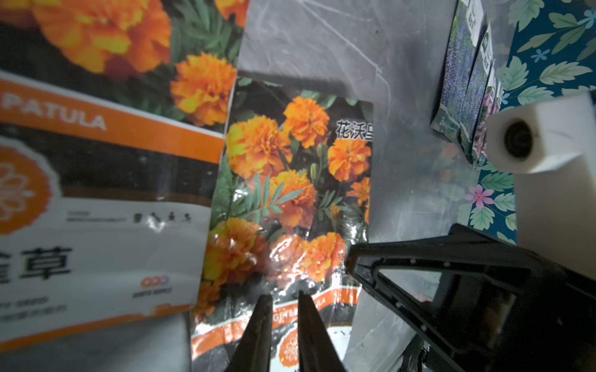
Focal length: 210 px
Break down the path from the hand to the marigold packet at pixel 292,198 into its three gripper-frame parts. In centimeters, please. A rough figure will do.
Answer: right 0 centimetres, up 4 centimetres, forward 3 centimetres
